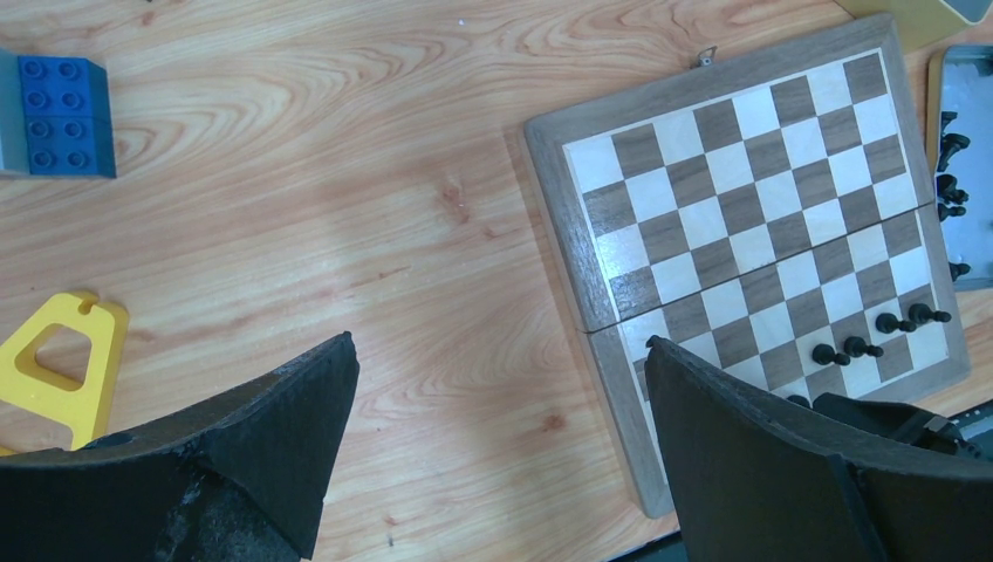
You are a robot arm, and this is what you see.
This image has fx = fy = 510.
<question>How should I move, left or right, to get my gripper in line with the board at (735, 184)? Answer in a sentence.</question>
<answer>The board at (735, 184) is positioned to the gripper's right.</answer>
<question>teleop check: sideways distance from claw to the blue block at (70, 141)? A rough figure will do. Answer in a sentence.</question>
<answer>The side-to-side move that centers the gripper on the blue block at (70, 141) is 24 centimetres left.</answer>
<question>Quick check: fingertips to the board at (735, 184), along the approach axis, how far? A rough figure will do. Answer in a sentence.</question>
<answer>The forward distance from the fingertips along the tool axis to the board at (735, 184) is 19 centimetres.</answer>
